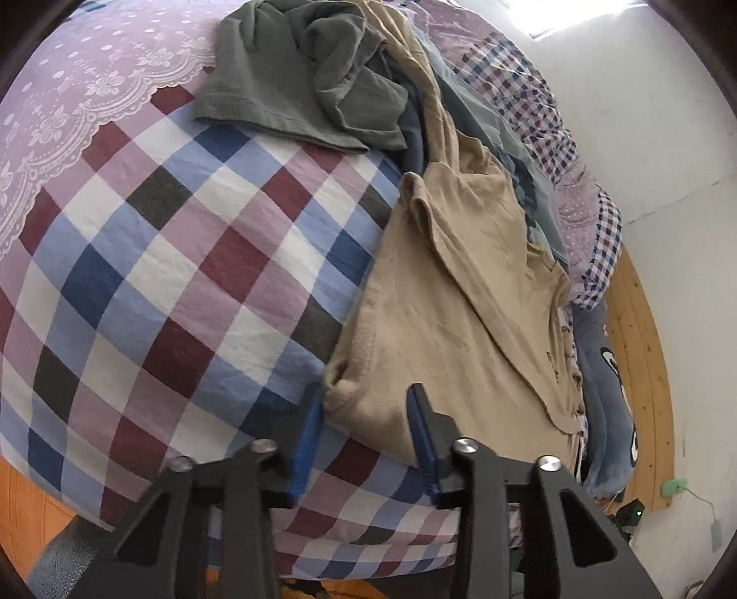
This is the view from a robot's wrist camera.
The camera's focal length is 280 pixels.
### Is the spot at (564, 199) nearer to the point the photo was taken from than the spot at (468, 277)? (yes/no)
No.

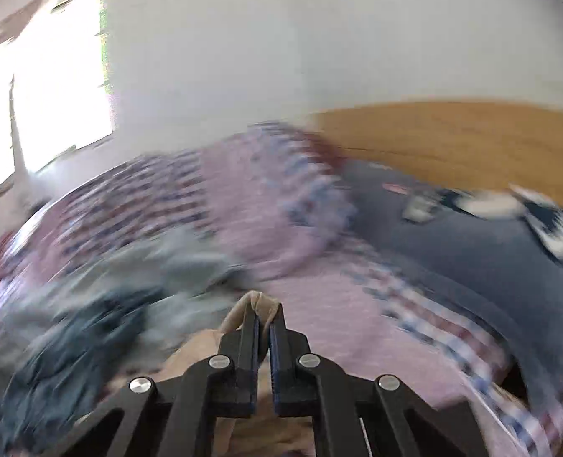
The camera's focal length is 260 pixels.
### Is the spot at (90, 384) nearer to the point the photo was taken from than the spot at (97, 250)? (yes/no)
Yes.

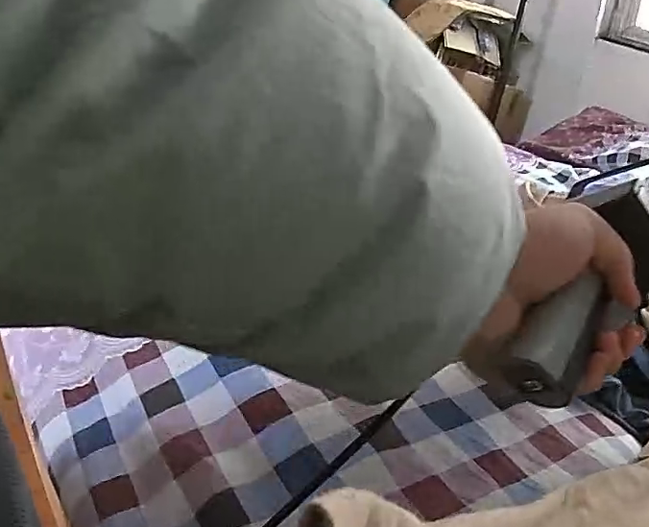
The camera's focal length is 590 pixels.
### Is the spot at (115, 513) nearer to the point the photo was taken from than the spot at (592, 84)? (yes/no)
Yes.

